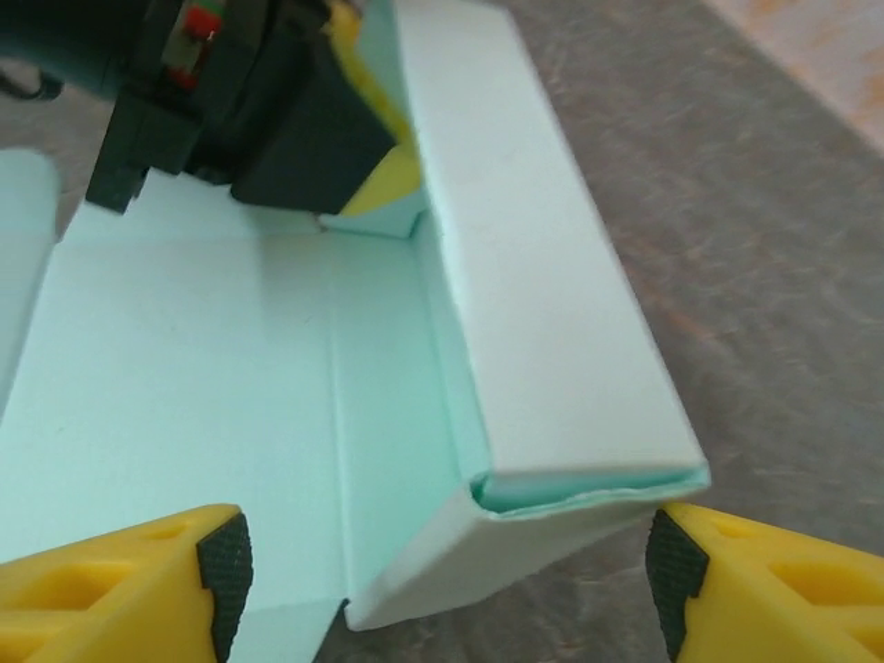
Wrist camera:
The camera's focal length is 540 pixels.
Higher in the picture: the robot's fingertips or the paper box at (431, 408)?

the paper box at (431, 408)

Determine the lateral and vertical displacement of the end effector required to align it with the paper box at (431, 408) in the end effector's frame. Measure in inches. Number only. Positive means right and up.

-0.3, -1.8

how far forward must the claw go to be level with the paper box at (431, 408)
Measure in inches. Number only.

4.0

